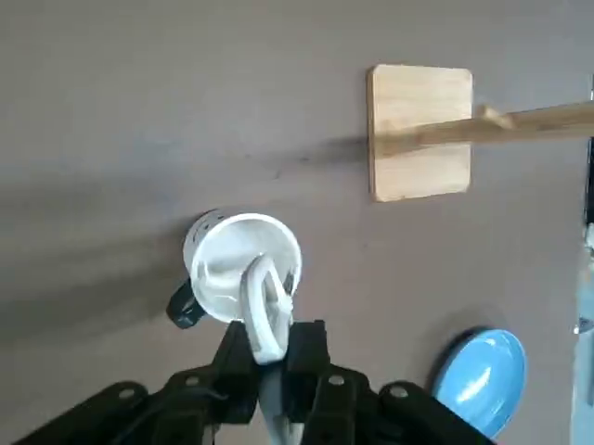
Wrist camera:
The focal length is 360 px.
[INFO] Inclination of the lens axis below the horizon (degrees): 65
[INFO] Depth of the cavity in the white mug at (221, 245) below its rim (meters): 0.07
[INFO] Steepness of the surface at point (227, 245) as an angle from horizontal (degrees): 10
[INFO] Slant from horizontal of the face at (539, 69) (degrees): 0
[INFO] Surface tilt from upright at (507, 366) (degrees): 75
